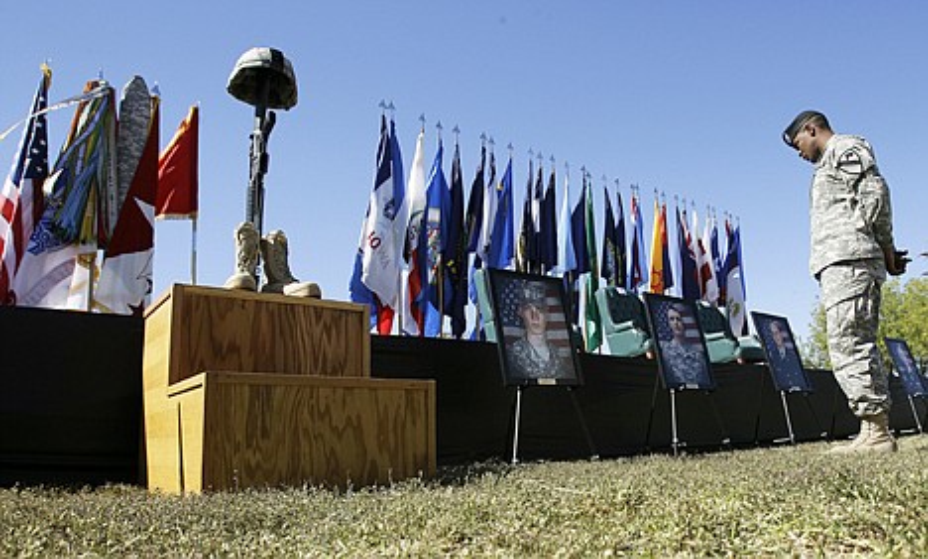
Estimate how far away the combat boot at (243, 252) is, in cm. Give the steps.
Endpoints: (251, 223), (235, 289)
Actual size ≈ 34.3 cm
Size in the image = √((251 − 235)² + (289 − 223)²) = 68 px
Focal length ≈ 780 px
Depth = focal length × actual size / size in the image = 780 × 34.3 / 68 = 393.4 cm
